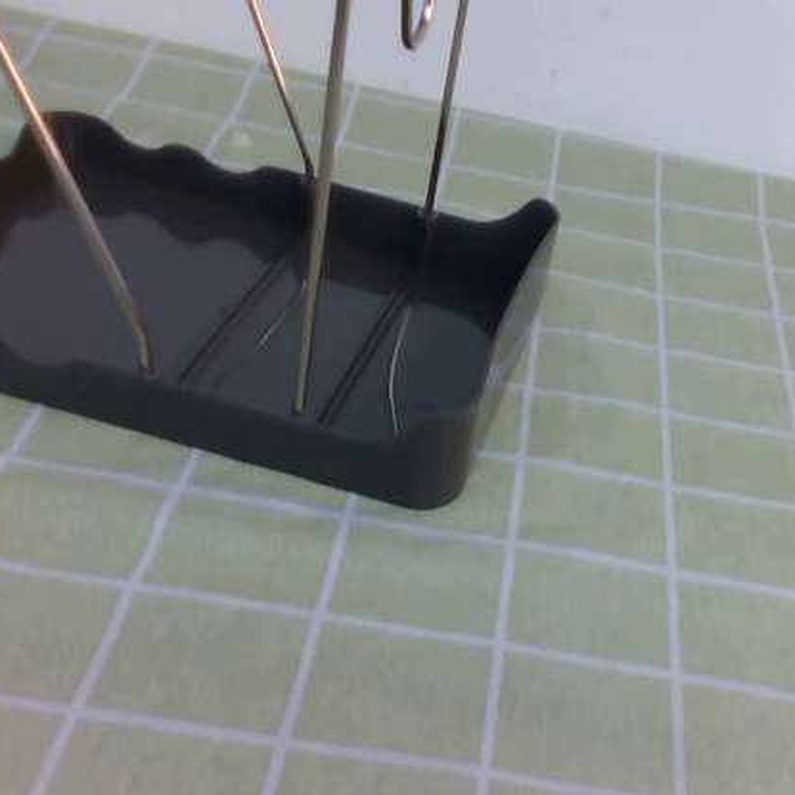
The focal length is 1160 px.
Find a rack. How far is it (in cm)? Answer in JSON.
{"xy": [204, 326], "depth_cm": 39.8}
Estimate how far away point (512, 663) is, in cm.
30.9
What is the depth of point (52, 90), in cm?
50.6
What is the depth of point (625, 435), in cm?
39.2
